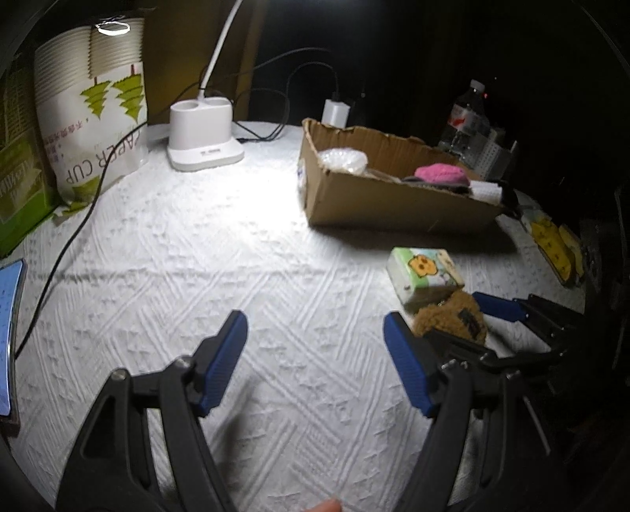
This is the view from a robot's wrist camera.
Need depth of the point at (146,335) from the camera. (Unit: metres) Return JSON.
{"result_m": 0.126}
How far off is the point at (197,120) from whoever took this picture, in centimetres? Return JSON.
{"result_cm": 25.6}
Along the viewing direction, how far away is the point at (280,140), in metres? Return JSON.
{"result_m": 0.372}
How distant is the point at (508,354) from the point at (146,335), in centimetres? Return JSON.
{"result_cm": 31.7}
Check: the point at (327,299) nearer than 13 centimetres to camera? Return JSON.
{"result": false}
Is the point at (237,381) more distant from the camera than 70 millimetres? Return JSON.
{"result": true}
